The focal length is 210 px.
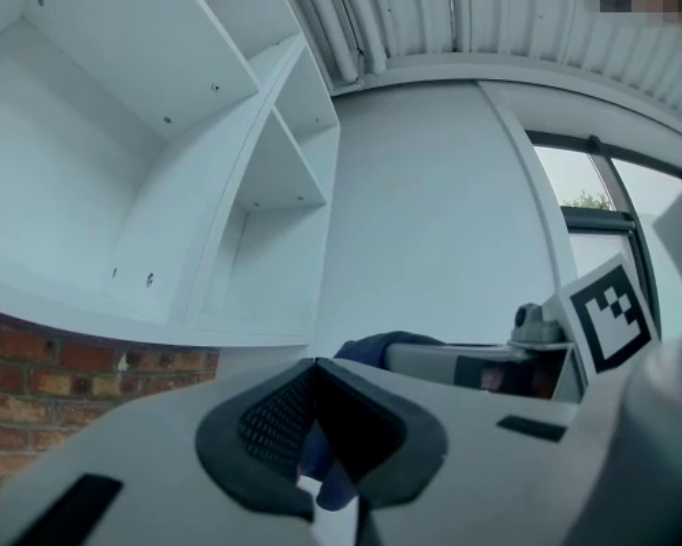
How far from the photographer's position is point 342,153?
0.963 meters

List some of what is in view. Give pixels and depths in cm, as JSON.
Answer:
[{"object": "cloth", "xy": [379, 348], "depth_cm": 16.5}]

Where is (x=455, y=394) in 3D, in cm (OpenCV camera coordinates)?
(4.4, 4.6, 6.8)

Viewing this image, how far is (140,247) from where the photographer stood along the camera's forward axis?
18.2 cm

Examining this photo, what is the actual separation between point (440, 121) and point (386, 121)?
290 millimetres

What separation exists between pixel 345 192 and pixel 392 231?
0.962 ft

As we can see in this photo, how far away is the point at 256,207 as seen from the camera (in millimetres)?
499

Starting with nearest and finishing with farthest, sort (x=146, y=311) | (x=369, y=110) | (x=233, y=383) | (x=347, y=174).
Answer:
(x=233, y=383), (x=146, y=311), (x=347, y=174), (x=369, y=110)

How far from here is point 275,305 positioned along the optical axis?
0.434 m

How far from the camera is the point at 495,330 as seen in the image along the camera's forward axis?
599 millimetres

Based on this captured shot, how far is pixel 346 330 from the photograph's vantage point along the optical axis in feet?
2.364

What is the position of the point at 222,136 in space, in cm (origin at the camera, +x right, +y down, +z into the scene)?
(-14.6, -17.1, 20.0)

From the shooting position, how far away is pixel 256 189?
0.427 meters

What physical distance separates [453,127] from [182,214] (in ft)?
3.924

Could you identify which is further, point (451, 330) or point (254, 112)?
point (451, 330)

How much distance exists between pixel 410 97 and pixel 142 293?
4.866ft

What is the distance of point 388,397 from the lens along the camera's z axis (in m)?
0.071

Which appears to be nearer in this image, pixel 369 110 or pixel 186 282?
pixel 186 282
